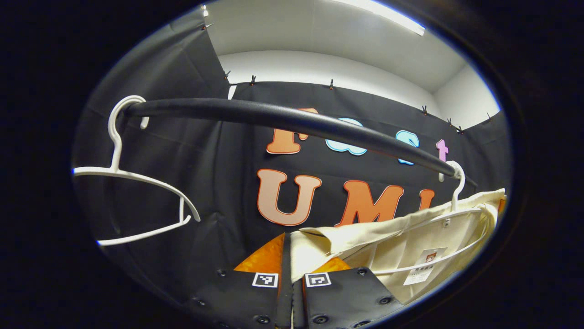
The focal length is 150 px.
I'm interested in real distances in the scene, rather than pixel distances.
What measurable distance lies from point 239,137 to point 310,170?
47.0 cm

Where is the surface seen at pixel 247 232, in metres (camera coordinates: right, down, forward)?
(-0.248, 0.409, 0.700)

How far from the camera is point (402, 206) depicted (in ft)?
1.807

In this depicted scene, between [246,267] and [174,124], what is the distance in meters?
0.649

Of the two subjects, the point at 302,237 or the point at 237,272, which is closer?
the point at 237,272

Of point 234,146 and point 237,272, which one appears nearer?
point 237,272

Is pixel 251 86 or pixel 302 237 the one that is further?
pixel 251 86

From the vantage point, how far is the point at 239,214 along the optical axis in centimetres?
72.6

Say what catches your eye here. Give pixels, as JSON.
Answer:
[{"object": "cream garment", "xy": [401, 237]}]

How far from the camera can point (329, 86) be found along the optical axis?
2.689ft

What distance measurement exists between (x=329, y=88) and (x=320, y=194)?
76.7cm

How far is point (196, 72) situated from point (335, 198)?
96.4cm

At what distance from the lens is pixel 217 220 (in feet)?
2.277

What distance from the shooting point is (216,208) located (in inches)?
27.99

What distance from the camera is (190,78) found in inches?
16.34

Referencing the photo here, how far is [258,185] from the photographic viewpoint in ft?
2.441

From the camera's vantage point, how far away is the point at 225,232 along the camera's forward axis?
69.0cm

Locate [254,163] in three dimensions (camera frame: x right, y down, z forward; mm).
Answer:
(-207, -20, 787)
